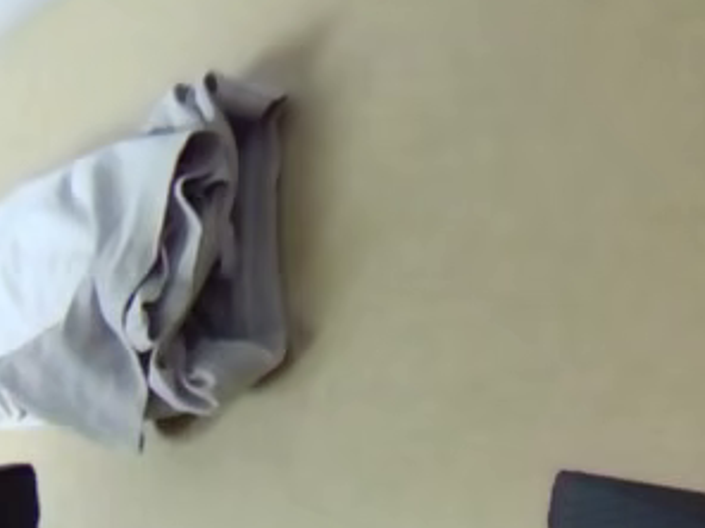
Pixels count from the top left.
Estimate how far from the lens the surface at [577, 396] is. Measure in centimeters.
30.4
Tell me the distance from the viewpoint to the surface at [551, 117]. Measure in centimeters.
34.1
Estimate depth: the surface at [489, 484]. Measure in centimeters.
31.8
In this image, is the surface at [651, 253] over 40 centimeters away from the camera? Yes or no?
No
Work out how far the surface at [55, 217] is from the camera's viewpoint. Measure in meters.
0.542
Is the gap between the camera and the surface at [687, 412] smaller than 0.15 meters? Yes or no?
No
